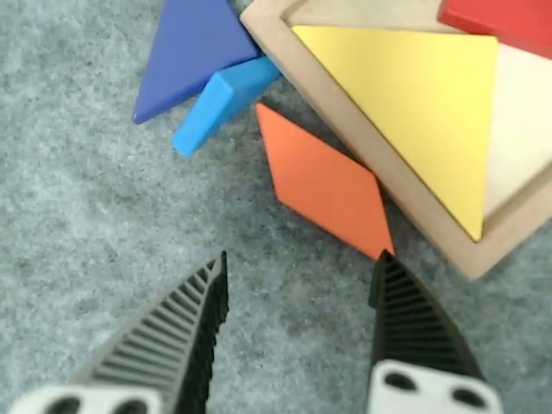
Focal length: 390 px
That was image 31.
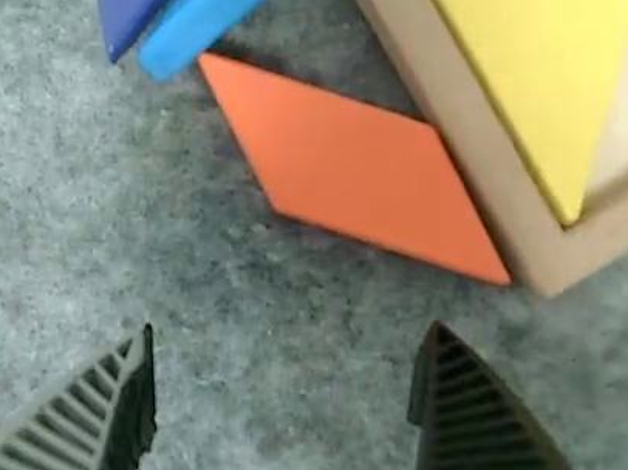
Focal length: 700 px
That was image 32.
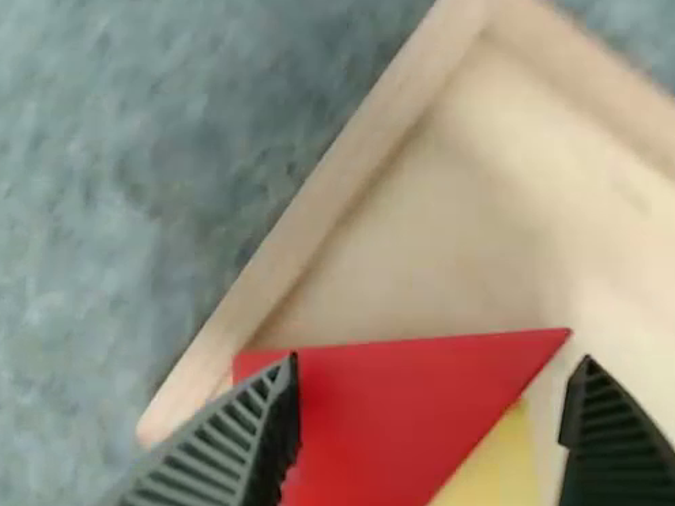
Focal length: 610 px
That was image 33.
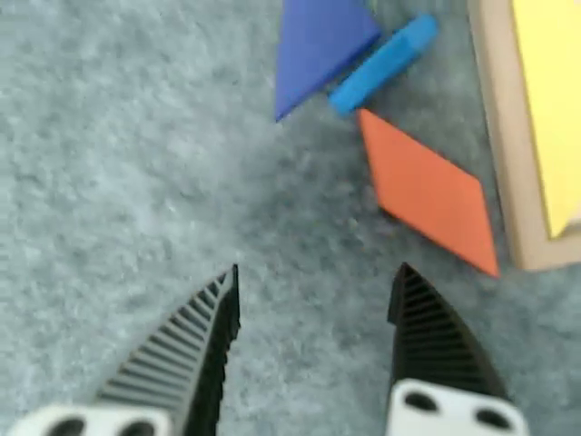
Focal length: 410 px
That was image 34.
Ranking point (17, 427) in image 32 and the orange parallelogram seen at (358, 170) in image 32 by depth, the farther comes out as the orange parallelogram seen at (358, 170) in image 32.
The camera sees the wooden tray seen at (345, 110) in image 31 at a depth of 13 cm.
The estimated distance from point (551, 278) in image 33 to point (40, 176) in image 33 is 12 cm.
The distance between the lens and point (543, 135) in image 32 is 14 cm.
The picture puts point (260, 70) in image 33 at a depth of 13 cm.
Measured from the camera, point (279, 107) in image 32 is 14 cm away.
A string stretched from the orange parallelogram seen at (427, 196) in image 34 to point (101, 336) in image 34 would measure 13 cm.
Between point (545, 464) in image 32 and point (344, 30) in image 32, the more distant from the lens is point (344, 30) in image 32.
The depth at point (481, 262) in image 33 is 13 cm.
